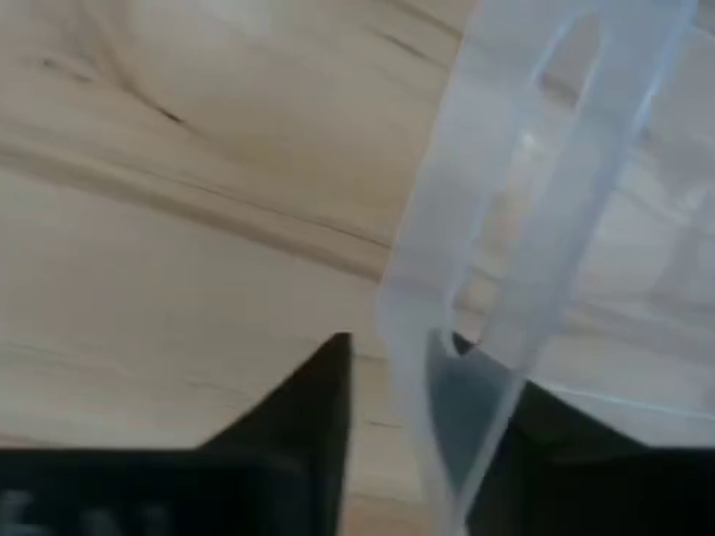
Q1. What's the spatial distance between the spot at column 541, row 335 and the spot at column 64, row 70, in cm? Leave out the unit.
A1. 16.4

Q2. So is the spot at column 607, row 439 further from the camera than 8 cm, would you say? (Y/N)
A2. N

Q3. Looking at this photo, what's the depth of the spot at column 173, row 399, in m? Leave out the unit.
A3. 0.146

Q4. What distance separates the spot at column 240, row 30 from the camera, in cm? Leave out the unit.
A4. 12.0

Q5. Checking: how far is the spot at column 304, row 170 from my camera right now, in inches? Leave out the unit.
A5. 5.3

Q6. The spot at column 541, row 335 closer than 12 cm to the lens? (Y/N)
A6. N

